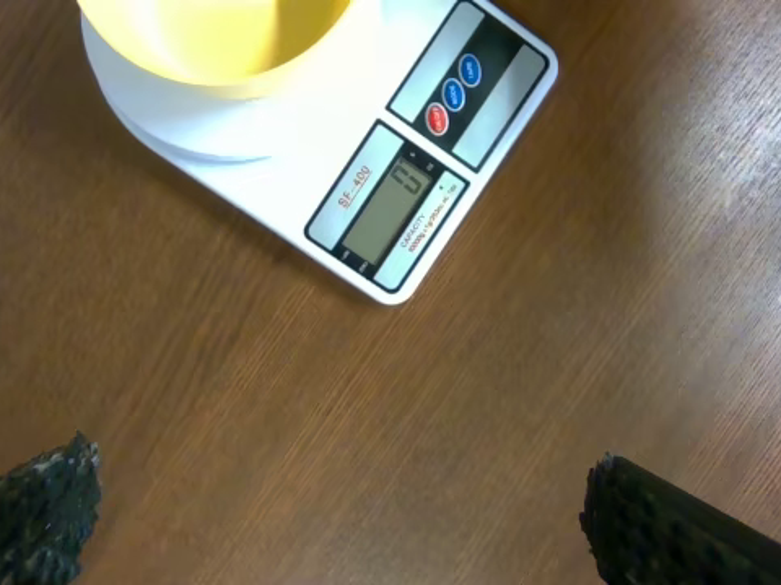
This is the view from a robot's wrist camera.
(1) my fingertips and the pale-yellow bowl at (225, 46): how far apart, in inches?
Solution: I'd put it at 8.4 inches.
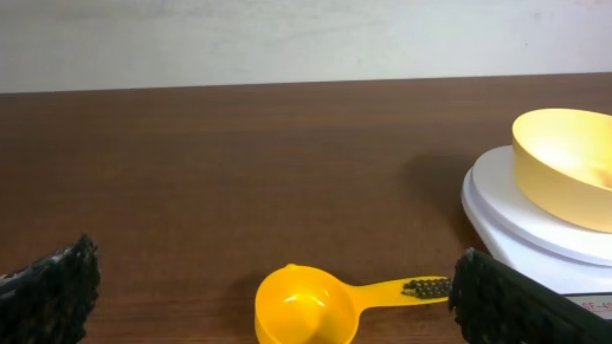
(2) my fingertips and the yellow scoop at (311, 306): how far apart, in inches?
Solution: I'd put it at 7.3 inches.
